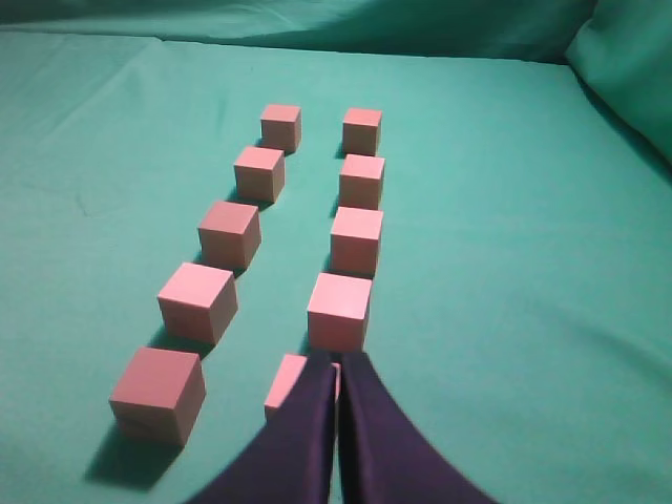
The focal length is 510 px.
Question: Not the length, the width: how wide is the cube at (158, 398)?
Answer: 4.1 cm

